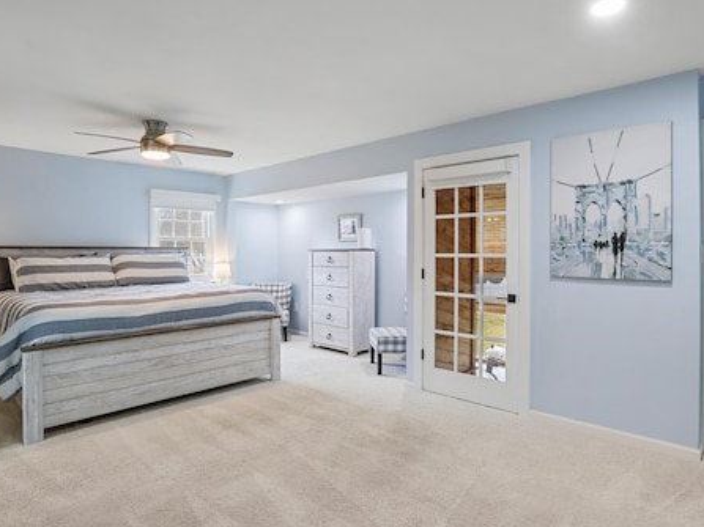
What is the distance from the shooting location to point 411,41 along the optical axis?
2.32 metres

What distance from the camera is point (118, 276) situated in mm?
5046

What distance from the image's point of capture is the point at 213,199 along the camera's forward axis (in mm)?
6472

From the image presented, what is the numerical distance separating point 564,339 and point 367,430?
1.55 meters

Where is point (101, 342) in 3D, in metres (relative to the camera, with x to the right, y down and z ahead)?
(-1.82, 0.58, 3.38)

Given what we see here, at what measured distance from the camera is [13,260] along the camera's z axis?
15.4 ft

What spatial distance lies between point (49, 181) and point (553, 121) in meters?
5.28

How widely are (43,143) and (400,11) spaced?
4.34m

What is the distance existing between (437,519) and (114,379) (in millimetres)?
2613

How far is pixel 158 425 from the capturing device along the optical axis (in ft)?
10.9

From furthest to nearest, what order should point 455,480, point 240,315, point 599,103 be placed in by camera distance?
point 240,315 > point 599,103 > point 455,480

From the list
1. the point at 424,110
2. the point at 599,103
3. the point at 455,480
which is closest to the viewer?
the point at 455,480

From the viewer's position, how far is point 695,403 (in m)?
2.54

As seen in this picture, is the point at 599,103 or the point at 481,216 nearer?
the point at 599,103

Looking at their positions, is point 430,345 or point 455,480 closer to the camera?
point 455,480

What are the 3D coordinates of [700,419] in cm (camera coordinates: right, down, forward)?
(215, 96, 256)

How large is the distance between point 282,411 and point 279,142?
104 inches

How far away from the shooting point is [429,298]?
393 cm

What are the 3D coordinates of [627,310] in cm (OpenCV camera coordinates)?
(183, 31, 279)

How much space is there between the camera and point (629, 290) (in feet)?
9.14

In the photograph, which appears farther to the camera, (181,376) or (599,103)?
(181,376)

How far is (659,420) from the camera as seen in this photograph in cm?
268

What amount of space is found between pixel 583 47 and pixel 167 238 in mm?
5417
